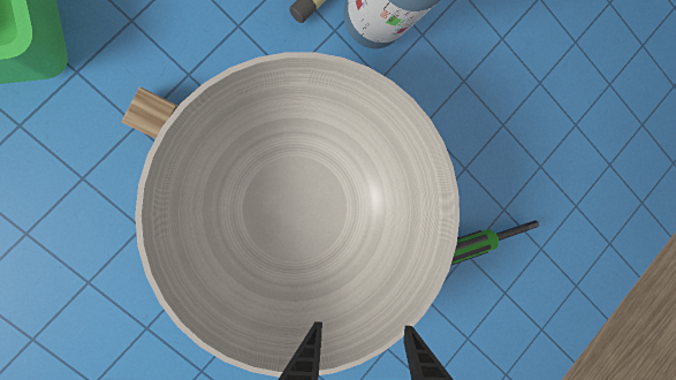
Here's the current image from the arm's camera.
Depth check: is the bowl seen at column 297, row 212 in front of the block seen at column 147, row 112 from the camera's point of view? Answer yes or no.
no
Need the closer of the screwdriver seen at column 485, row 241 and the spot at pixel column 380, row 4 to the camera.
the spot at pixel column 380, row 4
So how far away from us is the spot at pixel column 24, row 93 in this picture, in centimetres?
27.5 cm
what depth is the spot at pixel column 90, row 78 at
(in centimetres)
28.3 cm
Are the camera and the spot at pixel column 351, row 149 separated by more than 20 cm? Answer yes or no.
yes
